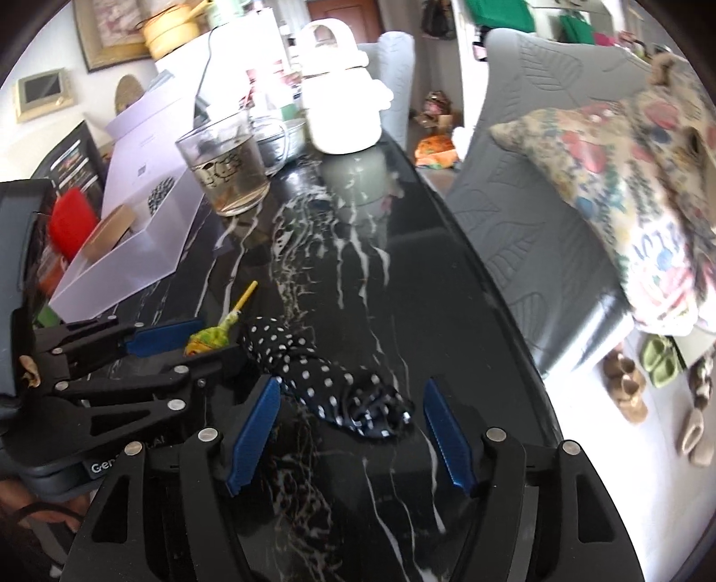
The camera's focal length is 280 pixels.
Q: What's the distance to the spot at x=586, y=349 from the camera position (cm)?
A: 20.0 cm
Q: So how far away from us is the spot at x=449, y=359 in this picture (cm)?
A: 13.4 cm
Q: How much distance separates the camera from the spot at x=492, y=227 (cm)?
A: 34.9 cm
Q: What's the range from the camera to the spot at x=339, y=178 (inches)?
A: 11.2 in
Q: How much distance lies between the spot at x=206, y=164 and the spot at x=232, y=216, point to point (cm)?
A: 7.3 cm
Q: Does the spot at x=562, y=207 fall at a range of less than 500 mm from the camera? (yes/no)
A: Yes
